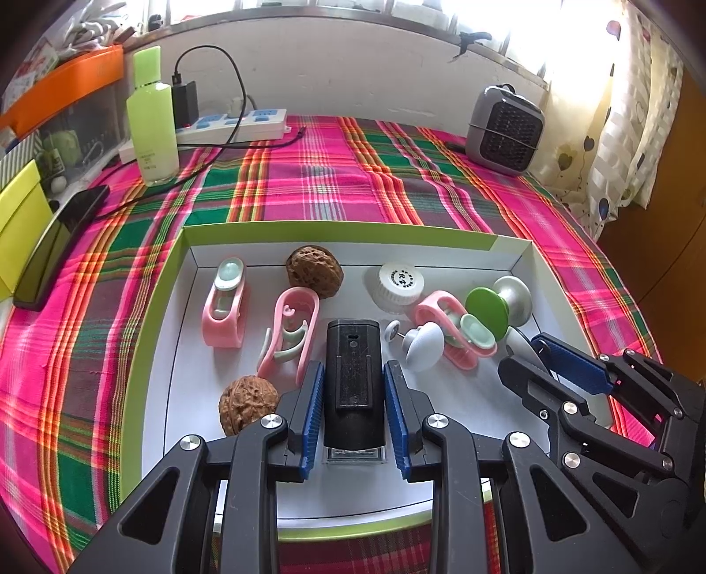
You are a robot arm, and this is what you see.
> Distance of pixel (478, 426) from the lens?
0.122 metres.
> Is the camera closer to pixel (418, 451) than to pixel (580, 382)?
Yes.
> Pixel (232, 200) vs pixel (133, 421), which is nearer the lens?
Pixel (133, 421).
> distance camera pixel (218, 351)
0.128 metres.
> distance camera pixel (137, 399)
0.080 metres.
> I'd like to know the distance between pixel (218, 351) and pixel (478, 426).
0.143 metres.
